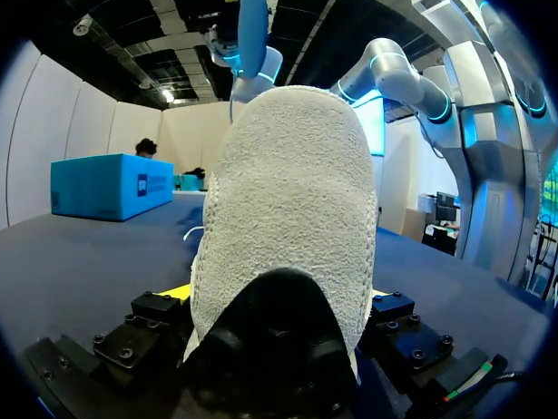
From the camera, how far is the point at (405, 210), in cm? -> Around 263.1 centimeters.
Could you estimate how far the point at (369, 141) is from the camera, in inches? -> The point at (369, 141) sits about 58.8 inches away.
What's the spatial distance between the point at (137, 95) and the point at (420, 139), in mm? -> Roughly 6153 millimeters in a straight line.
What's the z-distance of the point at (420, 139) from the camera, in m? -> Roughly 2.369 meters.
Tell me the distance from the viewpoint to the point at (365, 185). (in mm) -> It's roughly 82 millimeters from the lens.
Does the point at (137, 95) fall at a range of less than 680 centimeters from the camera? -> yes
